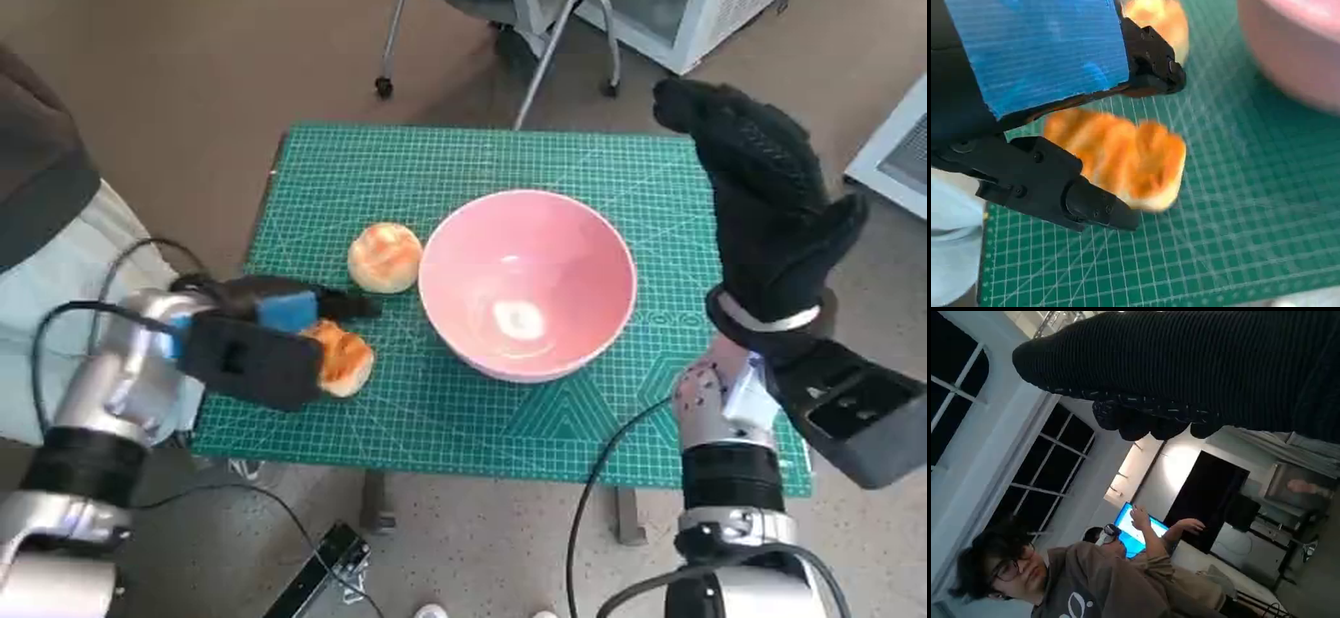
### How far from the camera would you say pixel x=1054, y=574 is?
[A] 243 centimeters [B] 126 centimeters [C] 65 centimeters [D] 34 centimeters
[C]

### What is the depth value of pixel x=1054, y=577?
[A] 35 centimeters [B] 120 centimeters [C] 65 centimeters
[C]

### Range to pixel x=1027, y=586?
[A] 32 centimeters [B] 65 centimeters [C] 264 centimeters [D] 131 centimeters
[B]

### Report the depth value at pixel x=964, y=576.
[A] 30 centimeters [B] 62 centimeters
[B]

